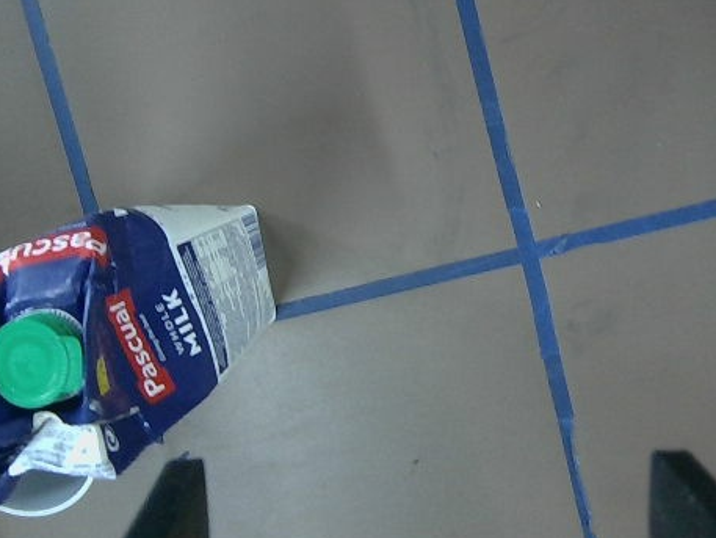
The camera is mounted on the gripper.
For this image, determine the depth of the cup at (41,494).
1. 18.9 cm
2. 36.9 cm
3. 5.0 cm
4. 9.7 cm
2
What vertical jog, in the tool frame, puts the fingertips in line with the cup at (41,494)?
1. up: 11.0 cm
2. down: 11.0 cm
2
Is the cup at (41,494) left or right of the robot hand?
1. left
2. right
1
